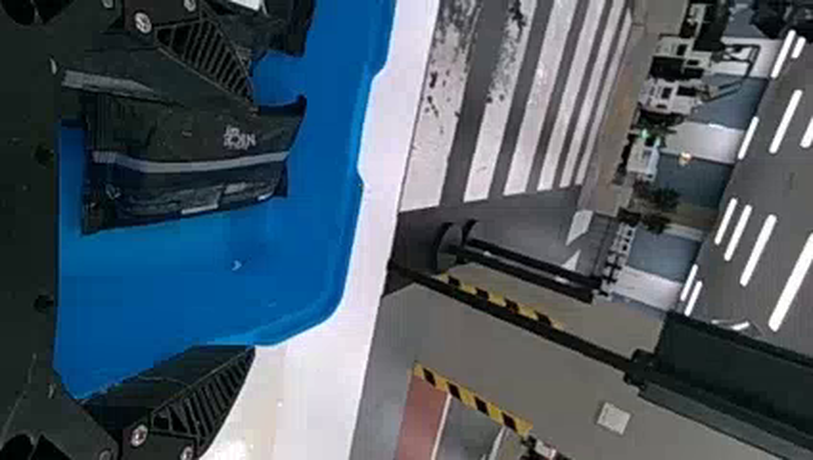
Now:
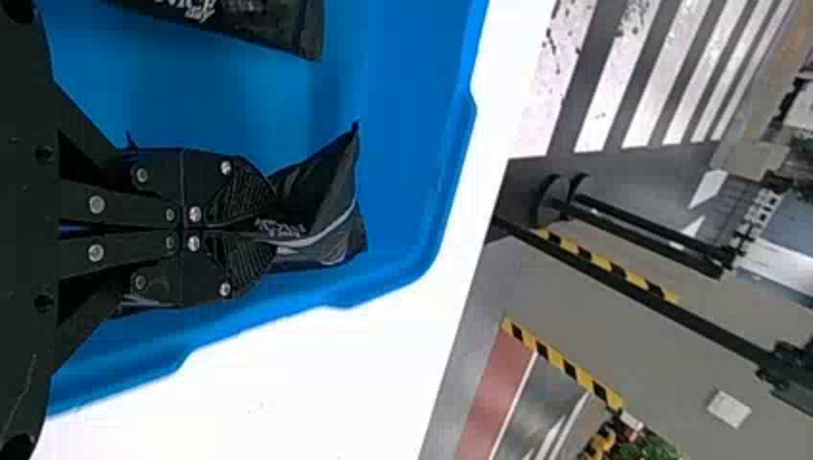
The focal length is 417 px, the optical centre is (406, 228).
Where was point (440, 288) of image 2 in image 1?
[347, 331]
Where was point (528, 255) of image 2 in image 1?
[432, 300]
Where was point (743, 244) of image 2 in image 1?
[613, 272]
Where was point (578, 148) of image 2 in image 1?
[466, 198]
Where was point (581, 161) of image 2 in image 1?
[470, 209]
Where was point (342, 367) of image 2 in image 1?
[262, 413]
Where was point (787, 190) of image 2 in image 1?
[638, 223]
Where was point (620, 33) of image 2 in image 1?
[489, 99]
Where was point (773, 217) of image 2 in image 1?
[632, 247]
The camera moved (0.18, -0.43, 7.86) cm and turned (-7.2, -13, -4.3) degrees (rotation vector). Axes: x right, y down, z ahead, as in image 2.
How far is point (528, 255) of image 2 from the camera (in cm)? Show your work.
Same point in image 1: (432, 300)
Lens distortion: small
Without the rotation = (432, 300) rotated by (7.2, 13, 4.3) degrees = (525, 254)
Parallax in x = 525 - 528 = -3 px, too small to triangulate
Depth: about 248.9 cm
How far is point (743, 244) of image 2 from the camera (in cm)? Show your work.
Same point in image 1: (613, 272)
Lens distortion: small
Without the rotation = (613, 272) rotated by (7.2, 13, 4.3) degrees = (743, 244)
Parallax in x = 743 - 743 = 0 px, too small to triangulate
Depth: about 1065.4 cm
